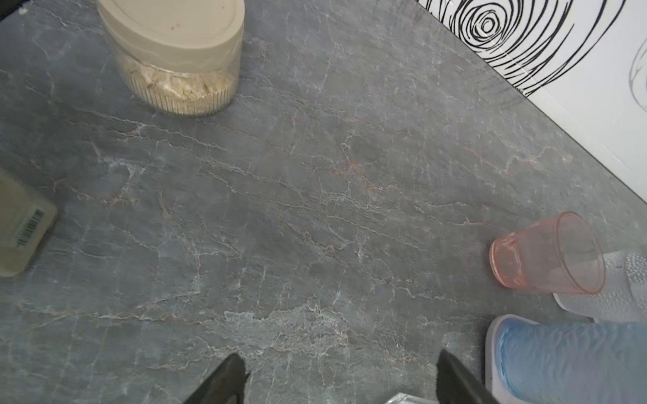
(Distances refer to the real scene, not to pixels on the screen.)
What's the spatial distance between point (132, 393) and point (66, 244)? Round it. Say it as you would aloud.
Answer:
Nine centimetres
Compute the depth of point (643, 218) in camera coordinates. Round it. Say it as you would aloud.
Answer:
Forty-eight centimetres
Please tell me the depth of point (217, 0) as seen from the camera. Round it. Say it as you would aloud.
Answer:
Eighteen centimetres
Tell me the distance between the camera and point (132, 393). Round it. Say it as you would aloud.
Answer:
Seventeen centimetres
